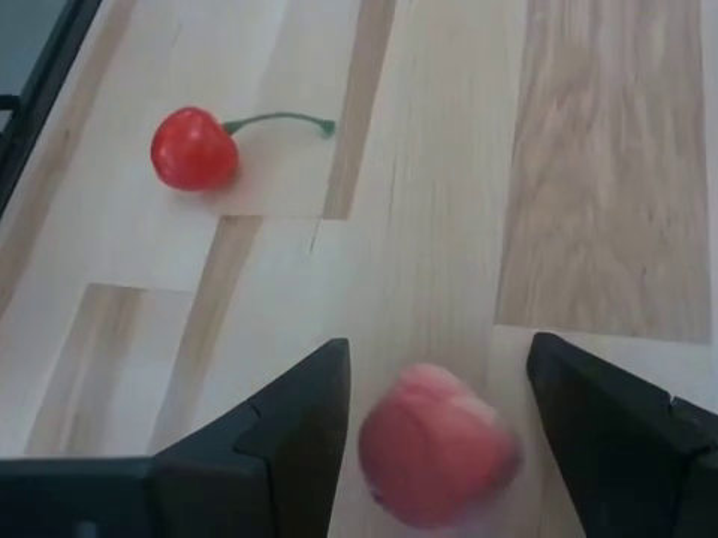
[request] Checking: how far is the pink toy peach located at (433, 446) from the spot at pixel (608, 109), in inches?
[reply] 3.4
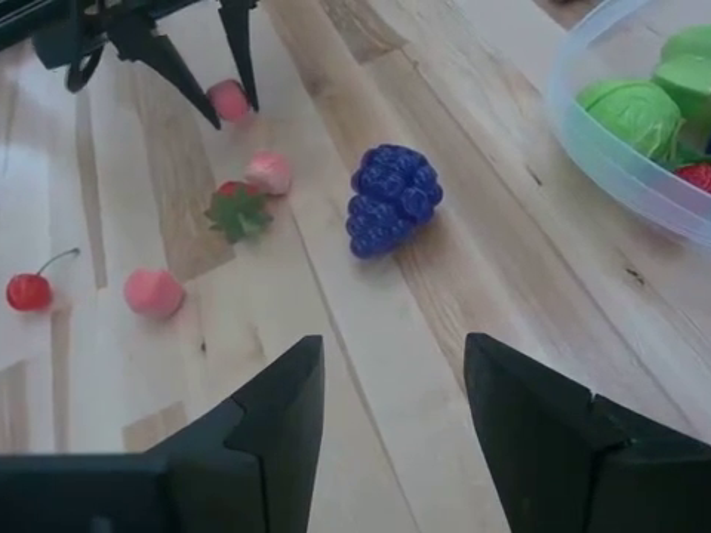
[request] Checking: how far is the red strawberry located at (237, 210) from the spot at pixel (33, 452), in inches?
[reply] 7.2
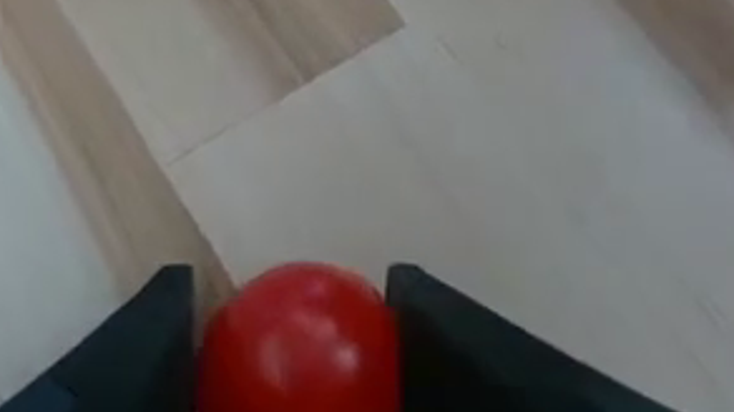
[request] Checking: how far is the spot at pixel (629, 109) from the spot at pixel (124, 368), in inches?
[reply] 3.2
